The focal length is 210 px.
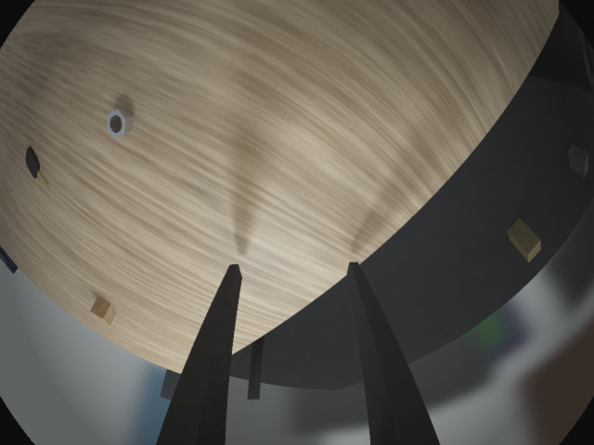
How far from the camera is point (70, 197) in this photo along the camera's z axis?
0.09m

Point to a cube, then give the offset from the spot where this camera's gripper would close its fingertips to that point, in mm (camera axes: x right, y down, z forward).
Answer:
(103, 311), offset (-224, 79, 47)

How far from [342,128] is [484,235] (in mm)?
1991

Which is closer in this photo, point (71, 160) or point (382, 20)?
point (382, 20)

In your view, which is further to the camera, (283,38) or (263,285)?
(263,285)

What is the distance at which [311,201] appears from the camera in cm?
10.0

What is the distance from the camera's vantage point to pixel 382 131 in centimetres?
8.0

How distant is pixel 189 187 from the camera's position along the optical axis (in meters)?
0.09

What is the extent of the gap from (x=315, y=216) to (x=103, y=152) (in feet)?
0.40

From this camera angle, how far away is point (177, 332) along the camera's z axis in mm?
195

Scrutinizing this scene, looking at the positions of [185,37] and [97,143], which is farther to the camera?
[97,143]

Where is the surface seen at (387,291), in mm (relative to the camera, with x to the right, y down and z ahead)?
(769, 588, 1643)

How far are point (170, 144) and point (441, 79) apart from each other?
0.12 meters

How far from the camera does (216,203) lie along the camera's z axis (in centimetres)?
10.0

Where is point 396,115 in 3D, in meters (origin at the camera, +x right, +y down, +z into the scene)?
(0.042, -0.045, 0.075)

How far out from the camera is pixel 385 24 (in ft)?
0.17

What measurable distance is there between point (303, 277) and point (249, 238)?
0.04m

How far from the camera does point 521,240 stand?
112.3 centimetres

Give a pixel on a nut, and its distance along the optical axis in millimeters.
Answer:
(115, 124), 69 millimeters
